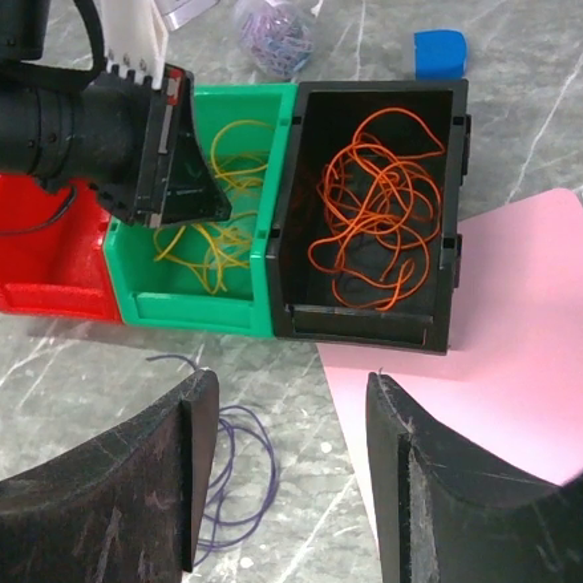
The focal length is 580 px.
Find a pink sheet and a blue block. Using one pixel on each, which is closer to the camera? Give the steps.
Pink sheet: at (523, 345), depth ~ 40.0 cm
Blue block: at (440, 51), depth ~ 47.1 cm
Comparison: 40.0 < 47.1
Answer: pink sheet
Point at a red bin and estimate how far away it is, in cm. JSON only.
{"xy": [45, 290], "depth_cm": 44.7}
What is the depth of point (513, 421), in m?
0.384
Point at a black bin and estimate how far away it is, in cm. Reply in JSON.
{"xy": [364, 323], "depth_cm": 38.5}
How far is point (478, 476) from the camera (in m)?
0.079
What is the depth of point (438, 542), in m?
0.063
